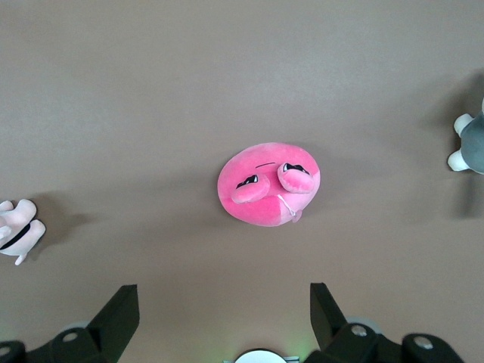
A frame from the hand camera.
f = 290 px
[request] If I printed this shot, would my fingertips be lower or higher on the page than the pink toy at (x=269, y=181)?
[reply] Lower.
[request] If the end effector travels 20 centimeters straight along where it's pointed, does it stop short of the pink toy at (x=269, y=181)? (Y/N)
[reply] Y.
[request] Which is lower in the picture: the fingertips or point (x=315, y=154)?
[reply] The fingertips.
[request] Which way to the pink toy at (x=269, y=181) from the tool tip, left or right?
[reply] Right.
